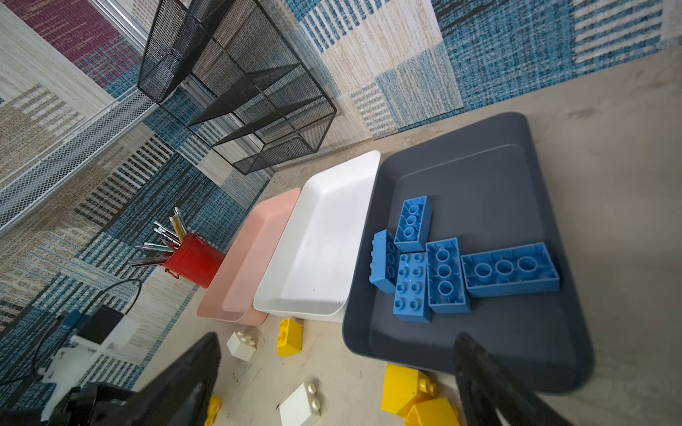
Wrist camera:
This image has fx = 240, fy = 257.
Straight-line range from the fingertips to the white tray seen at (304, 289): 12 inches.
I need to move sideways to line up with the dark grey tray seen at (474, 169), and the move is 7 inches right.
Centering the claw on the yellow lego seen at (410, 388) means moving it 2 inches right and 5 inches down.
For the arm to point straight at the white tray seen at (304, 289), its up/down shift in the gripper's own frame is 7 inches down.
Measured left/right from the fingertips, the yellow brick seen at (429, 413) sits 3 inches right.
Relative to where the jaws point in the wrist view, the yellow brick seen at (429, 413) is 5 inches down.
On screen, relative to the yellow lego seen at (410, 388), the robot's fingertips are higher.
